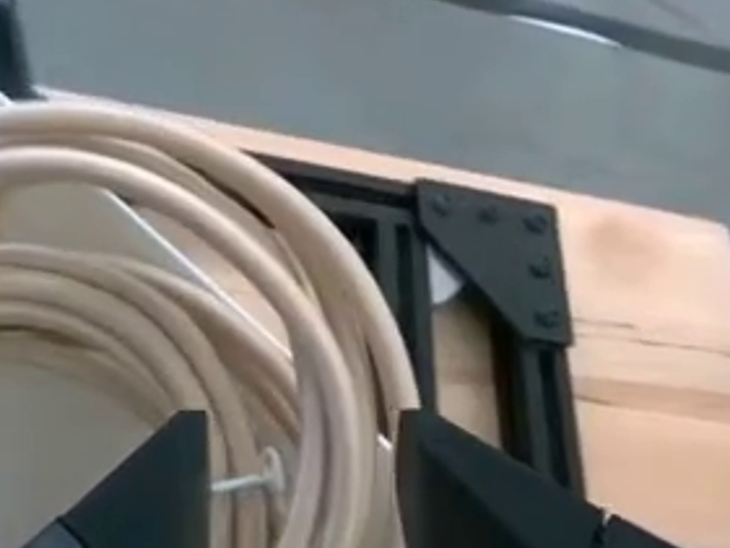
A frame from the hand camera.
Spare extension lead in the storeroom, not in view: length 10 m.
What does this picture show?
A wrist or gripper camera view of coiled beige cable or tubing next to a black frame on a wooden surface.
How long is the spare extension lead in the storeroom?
The spare extension lead is 10 m long.
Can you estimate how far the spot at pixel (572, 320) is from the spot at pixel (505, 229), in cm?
5.0
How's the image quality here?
It's a bit soft and blurry, but the light is even enough to make out the main shapes.
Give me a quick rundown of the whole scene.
Loops of beige cable or tubing fill the left side, with two dark gripper fingers at the bottom edge. Behind them is a black frame with a bolted corner plate on a light wooden surface. A plain grey area runs across the top.
